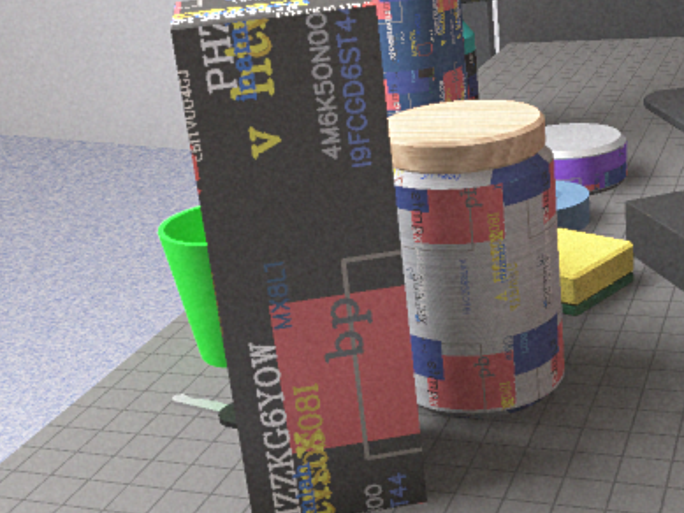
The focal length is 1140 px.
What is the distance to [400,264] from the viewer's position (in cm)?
43.7

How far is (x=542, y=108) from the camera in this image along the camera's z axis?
3.541 ft

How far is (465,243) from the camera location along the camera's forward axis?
49.9 cm

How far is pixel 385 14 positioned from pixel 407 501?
0.452 m

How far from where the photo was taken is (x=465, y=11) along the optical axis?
2.463m

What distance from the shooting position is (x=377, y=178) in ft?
1.392

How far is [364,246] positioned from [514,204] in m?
0.094

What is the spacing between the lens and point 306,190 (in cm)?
42.3

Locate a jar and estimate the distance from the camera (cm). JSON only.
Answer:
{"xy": [479, 255], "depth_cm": 50.1}

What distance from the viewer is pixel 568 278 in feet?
2.045

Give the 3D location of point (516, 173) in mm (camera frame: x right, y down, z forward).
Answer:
(76, -36, 496)

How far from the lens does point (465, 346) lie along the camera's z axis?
517mm

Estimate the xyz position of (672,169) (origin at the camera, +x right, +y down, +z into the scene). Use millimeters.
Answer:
(250, -66, 858)
